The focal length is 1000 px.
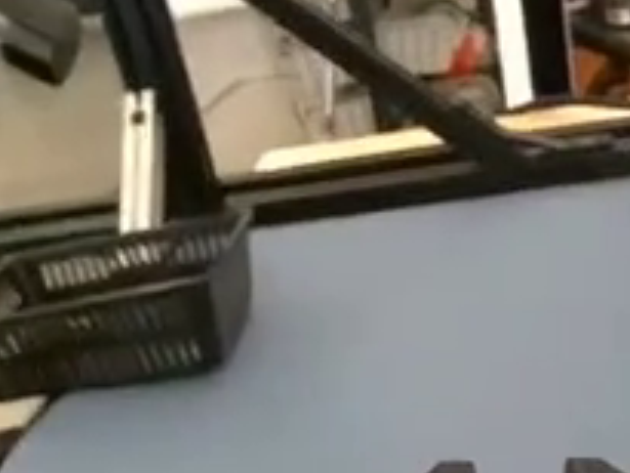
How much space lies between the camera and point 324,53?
63.6 centimetres

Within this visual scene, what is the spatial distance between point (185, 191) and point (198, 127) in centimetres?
4.3

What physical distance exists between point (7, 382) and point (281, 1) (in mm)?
276

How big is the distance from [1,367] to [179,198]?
189 millimetres

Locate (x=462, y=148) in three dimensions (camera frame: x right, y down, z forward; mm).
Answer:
(99, -57, 660)

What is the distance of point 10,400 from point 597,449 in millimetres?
315

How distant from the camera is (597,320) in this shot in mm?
478

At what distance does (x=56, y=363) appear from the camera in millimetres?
529

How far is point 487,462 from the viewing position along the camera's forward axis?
39.3 centimetres

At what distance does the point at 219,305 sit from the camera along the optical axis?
512mm

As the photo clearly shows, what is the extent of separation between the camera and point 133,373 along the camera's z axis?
20.71 inches

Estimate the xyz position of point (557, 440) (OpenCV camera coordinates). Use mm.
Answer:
(100, 84, 394)

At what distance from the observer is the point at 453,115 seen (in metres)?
0.650

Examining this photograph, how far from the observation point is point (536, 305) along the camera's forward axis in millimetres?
511

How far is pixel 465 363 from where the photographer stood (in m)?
0.471

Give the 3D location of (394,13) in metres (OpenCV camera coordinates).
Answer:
(0.172, -0.458, 2.107)
